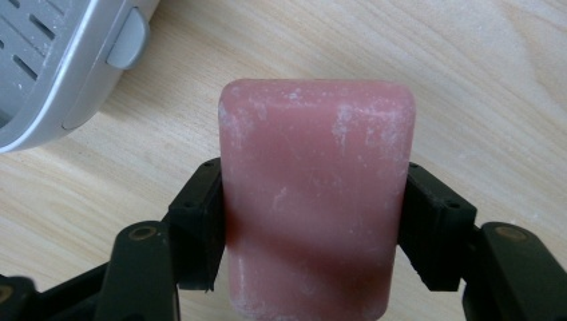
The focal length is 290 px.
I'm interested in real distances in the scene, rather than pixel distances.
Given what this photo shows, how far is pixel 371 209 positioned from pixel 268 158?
0.03m

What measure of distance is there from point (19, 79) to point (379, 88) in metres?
0.12

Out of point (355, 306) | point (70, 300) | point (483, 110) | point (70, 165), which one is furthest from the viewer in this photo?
point (70, 165)

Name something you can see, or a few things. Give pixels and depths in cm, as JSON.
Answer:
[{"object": "grey slotted soap dish", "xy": [54, 60], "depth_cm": 8.3}]

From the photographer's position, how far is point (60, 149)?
0.15m

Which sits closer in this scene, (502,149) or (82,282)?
(82,282)

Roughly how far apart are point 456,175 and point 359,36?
82 millimetres

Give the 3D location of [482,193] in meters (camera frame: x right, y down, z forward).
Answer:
(0.099, 0.017, 0.144)

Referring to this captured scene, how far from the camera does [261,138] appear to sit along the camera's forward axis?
7.2 cm

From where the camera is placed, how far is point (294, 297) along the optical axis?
83 mm

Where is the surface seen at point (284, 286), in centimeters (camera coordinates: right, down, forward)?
(0.0, 3.6, 8.3)

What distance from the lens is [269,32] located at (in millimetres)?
130

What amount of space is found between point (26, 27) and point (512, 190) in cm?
21.7

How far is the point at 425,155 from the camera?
0.462 ft

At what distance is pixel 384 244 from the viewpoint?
0.08 m

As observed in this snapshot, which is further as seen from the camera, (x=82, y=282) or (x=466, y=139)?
(x=466, y=139)

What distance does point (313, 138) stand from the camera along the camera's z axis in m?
0.07

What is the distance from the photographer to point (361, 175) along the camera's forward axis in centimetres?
7.3
